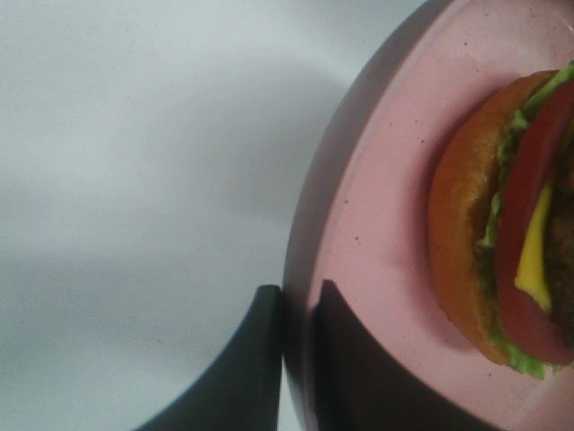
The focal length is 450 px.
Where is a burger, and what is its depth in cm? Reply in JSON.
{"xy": [500, 219], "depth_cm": 12.6}
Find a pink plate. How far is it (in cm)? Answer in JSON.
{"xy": [360, 233], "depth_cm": 12.8}
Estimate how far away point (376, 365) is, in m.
0.081
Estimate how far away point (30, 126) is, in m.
0.198
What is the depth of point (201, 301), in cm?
29.2
